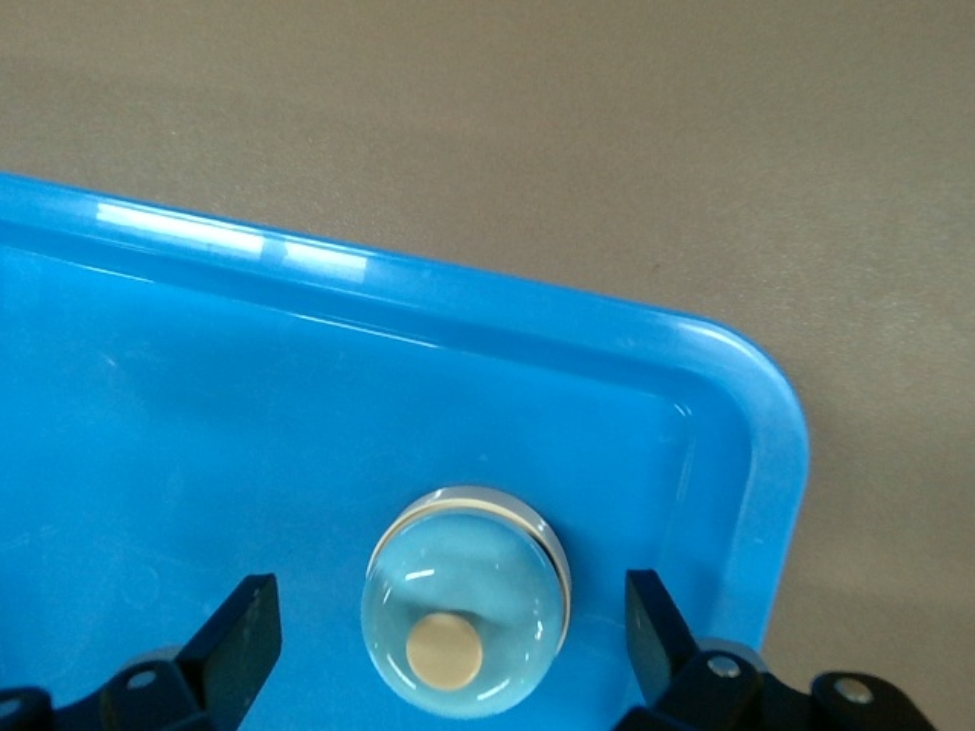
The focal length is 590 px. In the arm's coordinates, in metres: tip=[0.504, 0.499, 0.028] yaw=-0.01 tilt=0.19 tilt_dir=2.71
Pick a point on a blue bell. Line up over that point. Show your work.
Blue bell: pixel (465, 619)
Going straight down, the gripper lands at: (452, 582)
Error right in the picture ≈ 0.006 m
Error up in the picture ≈ -0.005 m
Picture right, in the arm's axes = (cos(yaw), sin(yaw)) = (cos(-0.01), sin(-0.01)) = (1.000, -0.010)
Picture up, in the arm's axes = (-sin(yaw), cos(yaw)) = (0.010, 1.000)
Move = error right × picture right + error up × picture up = 0.006 × (1.000, -0.010) + (-0.005) × (0.010, 1.000) = (0.006, -0.005) m
New position = tip + move = (0.504, 0.499) + (0.006, -0.005) = (0.510, 0.494) m
Distance to move = √(0.006² + (-0.005)²) = 0.008 m
Lined up to begin with (within 0.02 m)? 0.008 < 0.02, so yes
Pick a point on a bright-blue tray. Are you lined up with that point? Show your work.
Bright-blue tray: pixel (456, 379)
Going straight down, the gripper lands at: (452, 582)
Error right in the picture ≈ -0.004 m
Error up in the picture ≈ 0.055 m
Picture right, in the arm's axes = (cos(yaw), sin(yaw)) = (cos(-0.01), sin(-0.01)) = (1.000, -0.010)
Picture up, in the arm's axes = (-sin(yaw), cos(yaw)) = (0.010, 1.000)
Move = error right × picture right + error up × picture up = -0.004 × (1.000, -0.010) + 0.055 × (0.010, 1.000) = (-0.003, 0.055) m
New position = tip + move = (0.504, 0.499) + (-0.003, 0.055) = (0.501, 0.554) m
Distance to move = √((-0.003)² + 0.055²) = 0.055 m
Lined up (within 0.02 m)? 0.055 ≥ 0.02, so no
